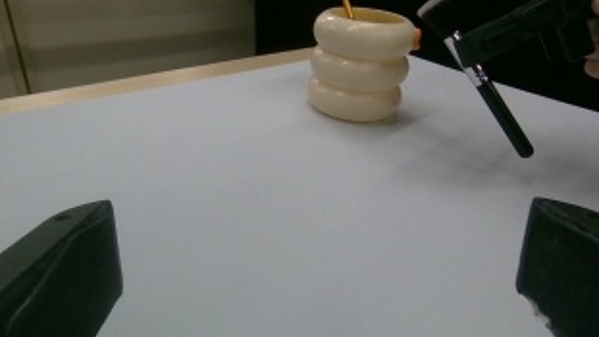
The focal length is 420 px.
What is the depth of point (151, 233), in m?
0.264
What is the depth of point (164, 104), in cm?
43.6
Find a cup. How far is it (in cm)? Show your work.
Location: (366, 43)
Edges: (310, 59), (406, 69)
Size in pixels = sqrt((406 - 310)^2 + (69 - 59)^2) = 97 px
Actual size: about 9.6 cm
Depth = focal length * actual size / size in pixels = 420 * 9.6 / 97 = 41.6 cm
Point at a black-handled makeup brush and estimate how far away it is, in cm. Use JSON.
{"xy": [438, 14], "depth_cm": 31.7}
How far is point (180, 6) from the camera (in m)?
1.625
